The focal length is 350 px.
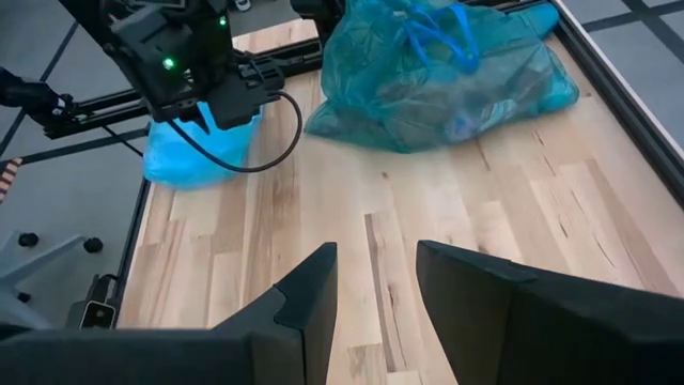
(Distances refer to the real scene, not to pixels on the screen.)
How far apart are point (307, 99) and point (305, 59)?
0.092 m

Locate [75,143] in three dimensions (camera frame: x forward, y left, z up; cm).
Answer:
(201.8, 158.5, 30.1)

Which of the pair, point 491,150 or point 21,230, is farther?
point 21,230

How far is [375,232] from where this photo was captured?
0.461 metres

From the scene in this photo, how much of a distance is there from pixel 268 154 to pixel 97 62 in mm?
2497

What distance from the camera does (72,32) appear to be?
267.5cm

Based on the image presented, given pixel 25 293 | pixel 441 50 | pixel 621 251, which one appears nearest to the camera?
pixel 621 251

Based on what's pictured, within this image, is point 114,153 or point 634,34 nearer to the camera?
point 634,34

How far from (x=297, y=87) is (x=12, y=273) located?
1.554m

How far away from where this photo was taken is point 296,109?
592 mm

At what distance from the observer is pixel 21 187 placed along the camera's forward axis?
192.3 cm

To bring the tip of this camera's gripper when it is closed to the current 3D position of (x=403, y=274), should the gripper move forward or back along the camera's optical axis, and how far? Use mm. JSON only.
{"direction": "forward", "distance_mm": 316}

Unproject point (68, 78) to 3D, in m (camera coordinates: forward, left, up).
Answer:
(2.313, 1.861, 0.787)

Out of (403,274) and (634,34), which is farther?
(634,34)

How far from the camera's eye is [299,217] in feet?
1.637

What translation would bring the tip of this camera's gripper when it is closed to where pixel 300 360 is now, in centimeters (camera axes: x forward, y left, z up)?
(-4.5, 1.9, -1.3)

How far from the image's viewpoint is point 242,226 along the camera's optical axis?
1.684 feet

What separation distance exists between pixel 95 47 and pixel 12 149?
2.905 ft

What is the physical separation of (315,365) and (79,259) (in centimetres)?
191.6

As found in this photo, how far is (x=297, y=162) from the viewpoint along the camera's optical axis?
21.75 inches

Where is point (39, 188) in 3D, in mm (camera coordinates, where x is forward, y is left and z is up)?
(1881, 1678, 33)

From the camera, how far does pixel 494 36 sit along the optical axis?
0.480 meters

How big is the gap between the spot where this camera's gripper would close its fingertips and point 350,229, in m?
0.363

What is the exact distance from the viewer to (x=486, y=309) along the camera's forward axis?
0.209ft

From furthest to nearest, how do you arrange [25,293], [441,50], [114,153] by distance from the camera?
[114,153], [25,293], [441,50]

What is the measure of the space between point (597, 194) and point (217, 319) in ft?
1.656

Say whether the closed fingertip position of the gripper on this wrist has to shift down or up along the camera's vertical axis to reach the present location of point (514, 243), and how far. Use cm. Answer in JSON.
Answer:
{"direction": "down", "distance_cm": 4.0}
